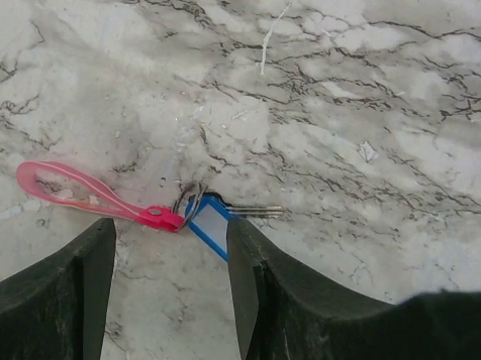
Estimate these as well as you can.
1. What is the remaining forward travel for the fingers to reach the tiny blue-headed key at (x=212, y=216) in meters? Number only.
0.047
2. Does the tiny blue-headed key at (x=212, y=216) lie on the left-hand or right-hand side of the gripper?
right
